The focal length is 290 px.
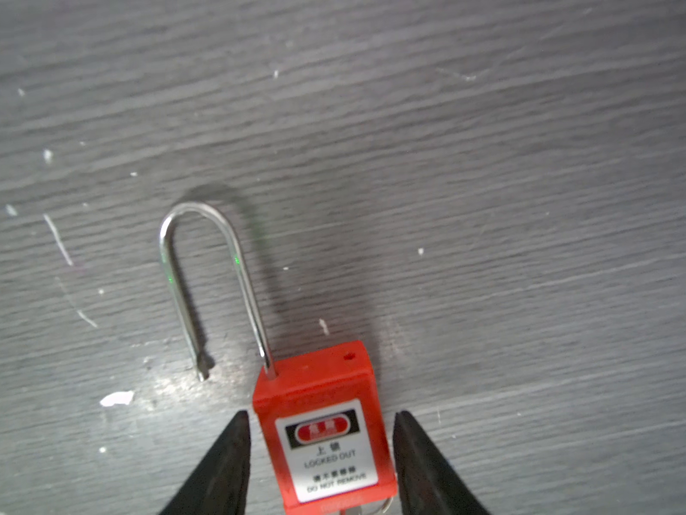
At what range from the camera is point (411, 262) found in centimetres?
10.4

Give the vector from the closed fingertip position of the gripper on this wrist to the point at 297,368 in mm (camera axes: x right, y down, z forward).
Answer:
(-9, -16, 5)

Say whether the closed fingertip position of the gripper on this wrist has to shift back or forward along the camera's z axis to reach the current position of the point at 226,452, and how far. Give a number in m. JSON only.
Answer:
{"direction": "back", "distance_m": 0.022}

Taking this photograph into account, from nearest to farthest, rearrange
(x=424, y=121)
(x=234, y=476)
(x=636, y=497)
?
(x=234, y=476) < (x=424, y=121) < (x=636, y=497)

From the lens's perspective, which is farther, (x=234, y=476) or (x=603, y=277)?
(x=603, y=277)

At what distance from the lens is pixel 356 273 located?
10.3 centimetres

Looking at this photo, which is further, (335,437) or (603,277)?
(603,277)

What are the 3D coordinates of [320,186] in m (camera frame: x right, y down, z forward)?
(-0.008, -0.022, 0.096)

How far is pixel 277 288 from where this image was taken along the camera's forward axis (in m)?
0.101

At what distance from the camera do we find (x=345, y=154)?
0.311 feet

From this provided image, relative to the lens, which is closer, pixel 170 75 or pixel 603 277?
pixel 170 75

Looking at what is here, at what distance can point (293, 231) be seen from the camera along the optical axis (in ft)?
0.321

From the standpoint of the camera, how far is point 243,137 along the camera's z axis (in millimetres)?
90

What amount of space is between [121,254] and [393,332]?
98mm

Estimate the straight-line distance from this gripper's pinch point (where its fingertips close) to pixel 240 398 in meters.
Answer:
0.034

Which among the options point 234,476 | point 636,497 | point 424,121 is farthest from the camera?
point 636,497

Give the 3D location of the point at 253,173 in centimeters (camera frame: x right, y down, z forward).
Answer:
(-3.0, -2.5, 9.3)

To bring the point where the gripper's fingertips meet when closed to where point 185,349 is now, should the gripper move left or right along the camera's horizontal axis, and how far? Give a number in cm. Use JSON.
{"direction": "left", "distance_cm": 5.0}

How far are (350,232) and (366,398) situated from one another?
5.0 centimetres

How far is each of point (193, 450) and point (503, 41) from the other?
173 mm

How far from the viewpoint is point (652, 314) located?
0.389 feet

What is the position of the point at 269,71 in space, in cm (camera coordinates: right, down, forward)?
(-2.3, -5.3, 8.8)

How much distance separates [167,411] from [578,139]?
0.563 ft

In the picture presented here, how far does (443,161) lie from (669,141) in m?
0.078

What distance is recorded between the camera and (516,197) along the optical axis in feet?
0.341

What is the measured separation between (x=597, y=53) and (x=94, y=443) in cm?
21.8

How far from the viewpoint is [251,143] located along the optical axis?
9.1 cm
